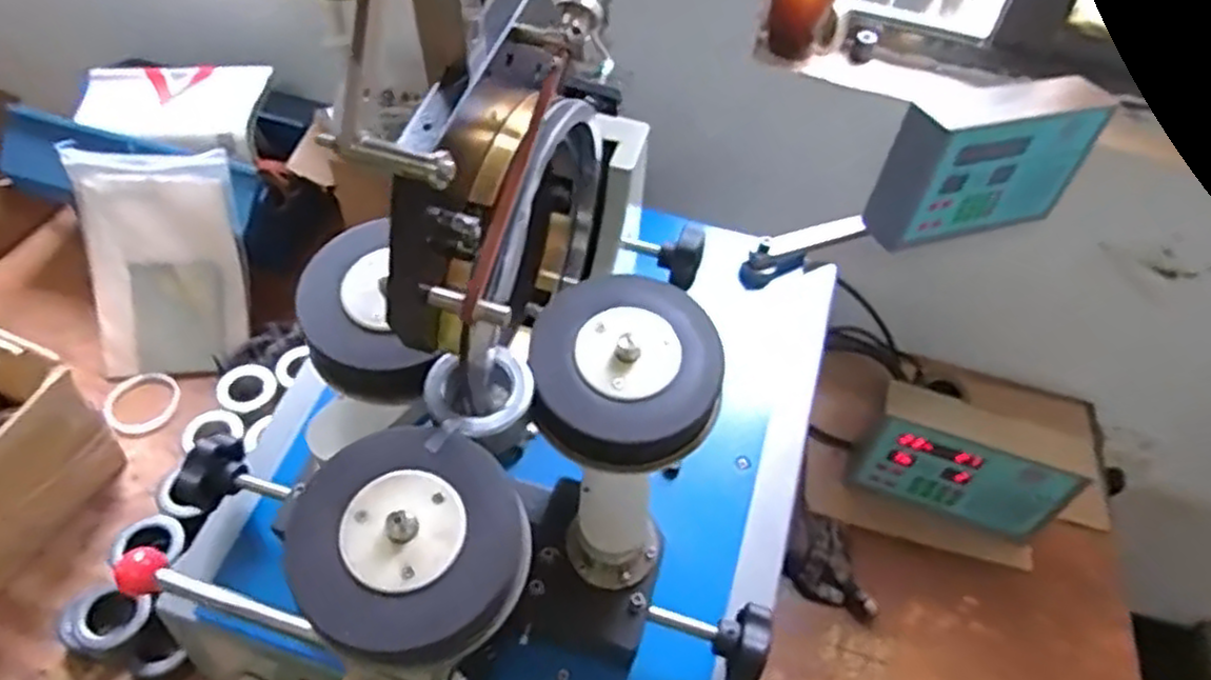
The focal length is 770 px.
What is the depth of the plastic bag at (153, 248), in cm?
97.6
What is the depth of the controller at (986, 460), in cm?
90.7
